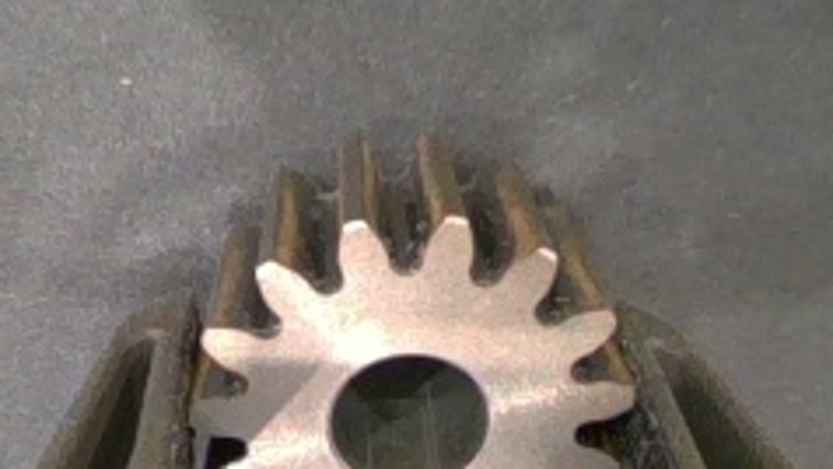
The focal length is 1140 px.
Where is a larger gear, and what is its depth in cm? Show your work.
Location: (411, 330)
Endpoints: (211, 320), (605, 418)
Size in the image = √((605 − 211)² + (418 − 320)²) = 406 px
Real size ≈ 4.0 cm
Depth = focal length × real size / size in the image = 1140 × 4.0 / 406 = 11.2 cm
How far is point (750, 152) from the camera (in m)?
0.125
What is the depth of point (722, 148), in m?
0.125
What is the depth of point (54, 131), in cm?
12.5
